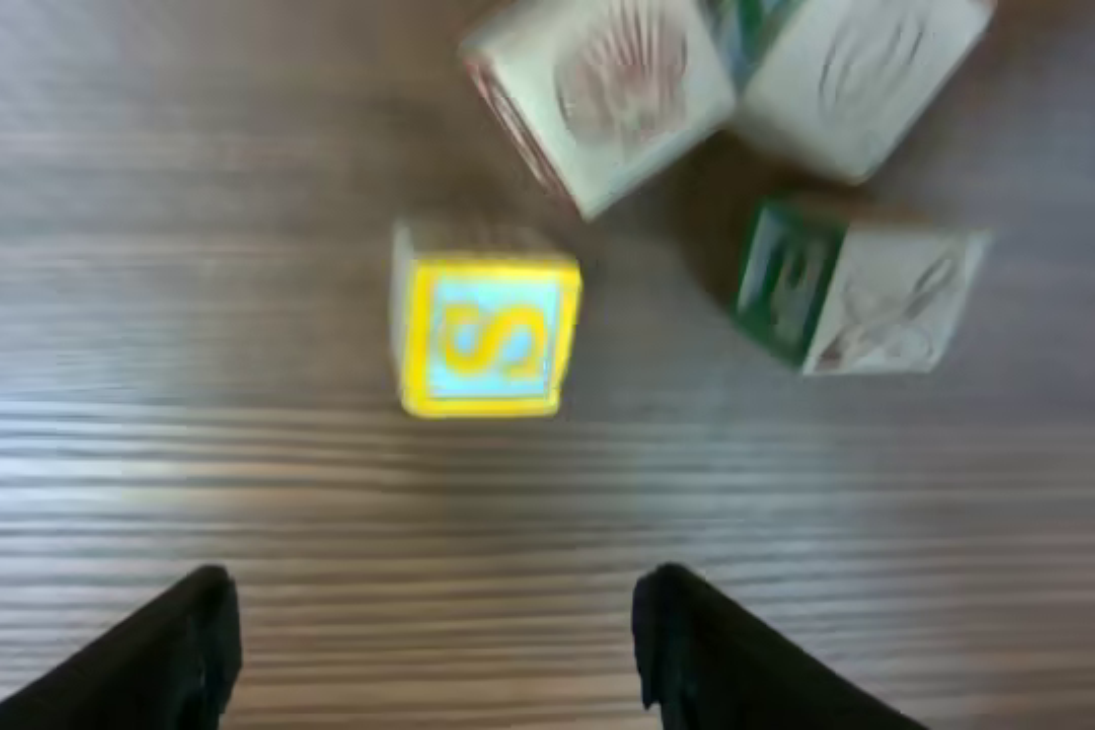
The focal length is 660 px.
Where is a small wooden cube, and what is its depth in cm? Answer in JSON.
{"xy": [858, 274], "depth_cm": 12.2}
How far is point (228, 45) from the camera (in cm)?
12.0
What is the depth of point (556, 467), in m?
0.173
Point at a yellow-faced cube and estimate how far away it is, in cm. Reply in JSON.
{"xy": [483, 280], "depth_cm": 11.5}
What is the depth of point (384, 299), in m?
0.146
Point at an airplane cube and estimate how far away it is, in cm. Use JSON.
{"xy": [844, 63], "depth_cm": 10.4}
